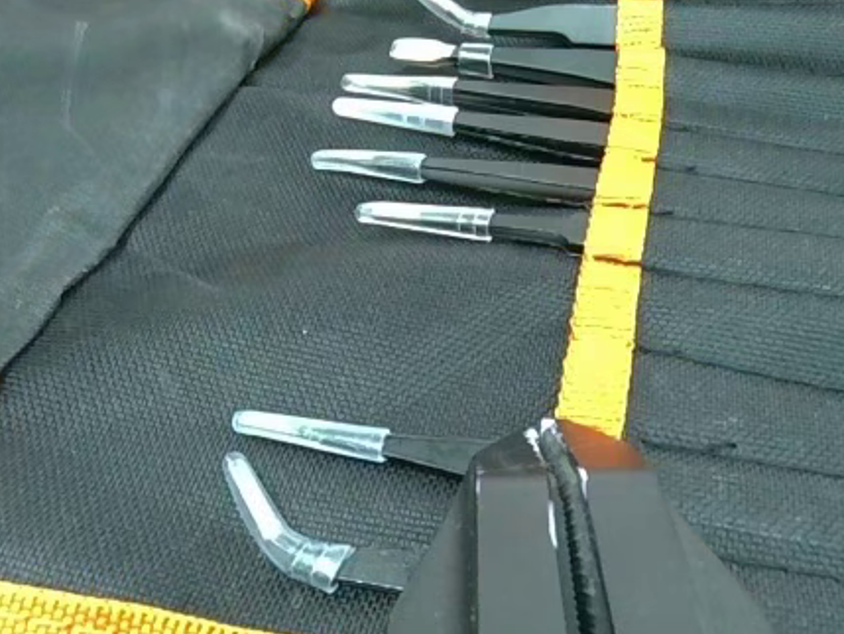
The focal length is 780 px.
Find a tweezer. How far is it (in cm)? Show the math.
Location: (571, 138)
Edge pixels: (332, 109), (604, 143)
Size in the image = sqrt((604 - 332)^2 + (143 - 109)^2) = 274 px
Actual size ≈ 5.8 cm
Depth = focal length * actual size / size in the image = 780 * 5.8 / 274 = 16.5 cm
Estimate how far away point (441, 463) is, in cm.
10.9
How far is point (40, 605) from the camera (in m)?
0.100
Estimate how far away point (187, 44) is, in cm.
17.1
